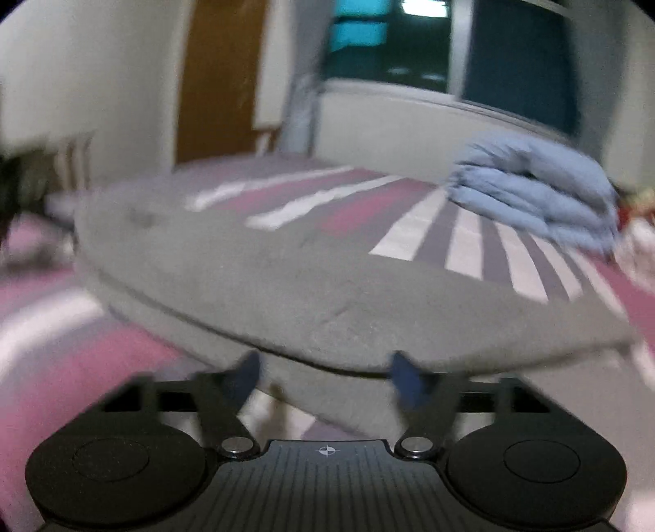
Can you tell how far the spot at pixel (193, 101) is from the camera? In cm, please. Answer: 179 centimeters
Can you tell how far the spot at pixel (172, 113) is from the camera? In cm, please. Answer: 189 centimeters
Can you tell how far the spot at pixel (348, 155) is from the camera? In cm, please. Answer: 161 centimeters
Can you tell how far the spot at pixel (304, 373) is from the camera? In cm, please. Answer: 17 centimeters
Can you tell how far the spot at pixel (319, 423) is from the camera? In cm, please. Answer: 14 centimeters
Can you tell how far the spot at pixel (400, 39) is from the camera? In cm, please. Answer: 127 centimeters
